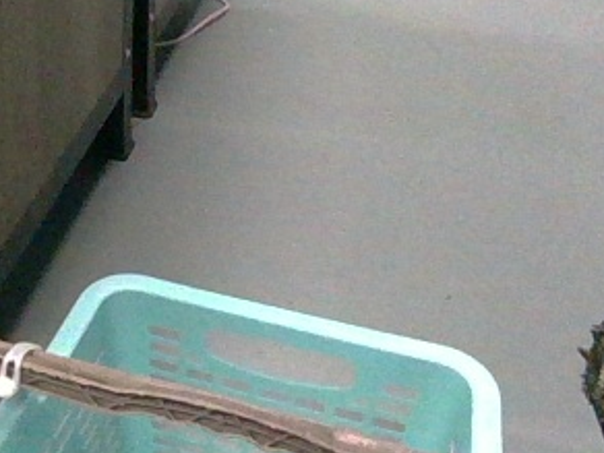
> Where along the depth axis is the point at x=108, y=363, counting from the camera? No need to be exact.
Approximately 61 cm
> How far does the camera sit from the point at x=137, y=437? No need to be exact.
Approximately 64 cm
> Which object, the point at x=373, y=369 or the point at x=145, y=164, has more distance to the camera?
The point at x=145, y=164
> Is it more than 27 cm from the camera to the point at x=354, y=441?
Yes
> How far away from the viewer does the point at x=280, y=445 sit? No need to be exact.
Approximately 36 cm
> What's the distance from my viewpoint to the point at x=147, y=5? No need to be exact.
Approximately 106 cm
